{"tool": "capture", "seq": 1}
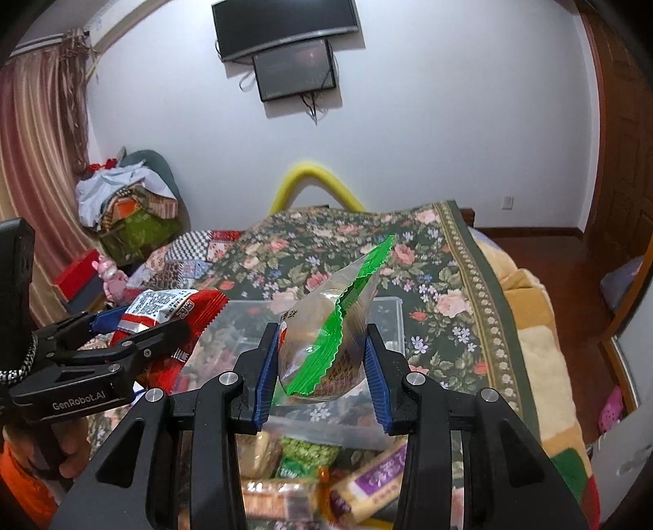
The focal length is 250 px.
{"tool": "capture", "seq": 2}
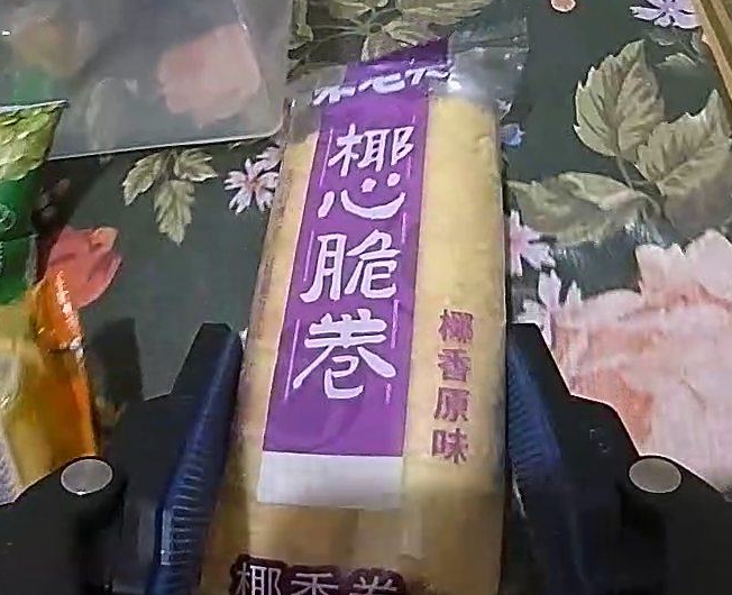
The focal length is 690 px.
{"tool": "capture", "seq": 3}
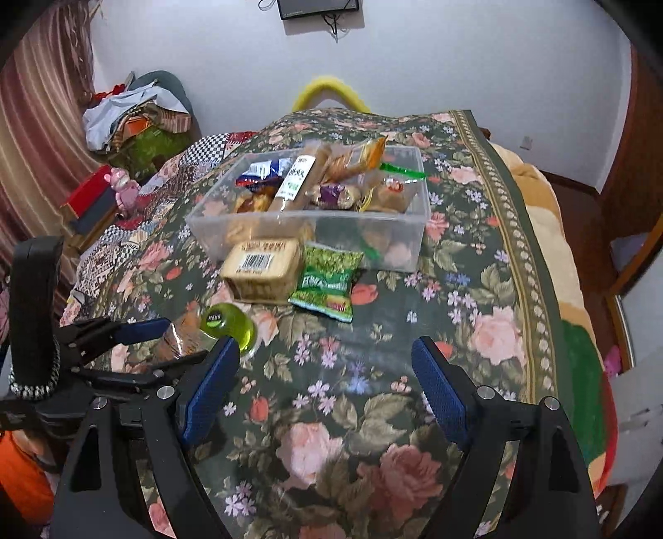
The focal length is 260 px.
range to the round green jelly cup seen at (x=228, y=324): 8 inches
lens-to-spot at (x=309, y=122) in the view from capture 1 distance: 46 inches
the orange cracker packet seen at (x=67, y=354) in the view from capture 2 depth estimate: 5 inches
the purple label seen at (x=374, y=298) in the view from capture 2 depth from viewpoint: 4 inches
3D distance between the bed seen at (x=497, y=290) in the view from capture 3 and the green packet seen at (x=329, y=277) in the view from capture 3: 7 inches
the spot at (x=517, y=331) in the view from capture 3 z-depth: 7 inches
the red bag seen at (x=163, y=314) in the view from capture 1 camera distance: 6 inches
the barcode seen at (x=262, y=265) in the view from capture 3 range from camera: 9 inches
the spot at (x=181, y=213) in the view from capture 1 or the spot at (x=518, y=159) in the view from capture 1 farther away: The spot at (x=181, y=213) in the view from capture 1
